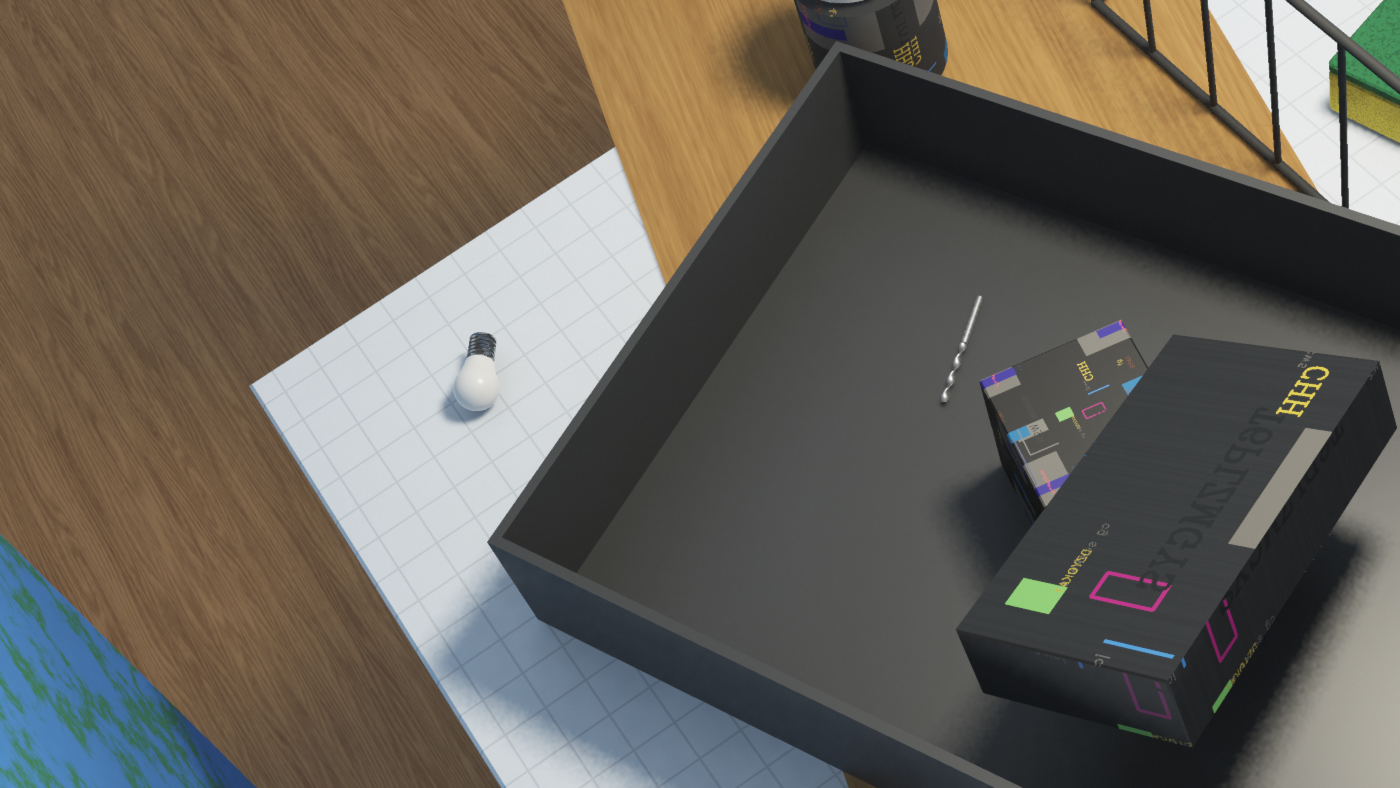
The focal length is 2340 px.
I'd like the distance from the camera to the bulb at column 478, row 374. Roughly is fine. 114 cm.
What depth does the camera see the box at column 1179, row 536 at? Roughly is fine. 89 cm.
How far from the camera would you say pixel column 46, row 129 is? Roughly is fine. 231 cm.
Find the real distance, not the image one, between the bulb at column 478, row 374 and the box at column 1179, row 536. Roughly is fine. 38 cm.
